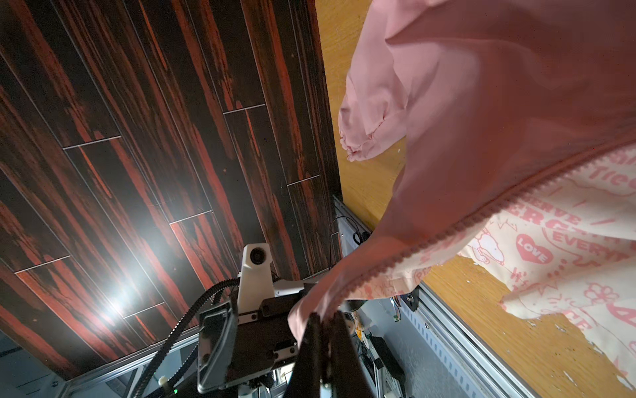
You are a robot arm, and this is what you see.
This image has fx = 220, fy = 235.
What distance is the spot at x=516, y=313 from the camera at?
Answer: 7.3 inches
Please tell me whether the spot at x=224, y=124 or the spot at x=380, y=207 is farther from the camera.
Answer: the spot at x=224, y=124
How far does the spot at x=232, y=227 lie from the point of view of this shot?
Answer: 26.9 inches
Tell me how far into the scene the spot at x=209, y=336 sits, measured from the camera.
Answer: 7.8 inches
how far away is the spot at x=298, y=107 from the camera in this shot
Answer: 24.8 inches
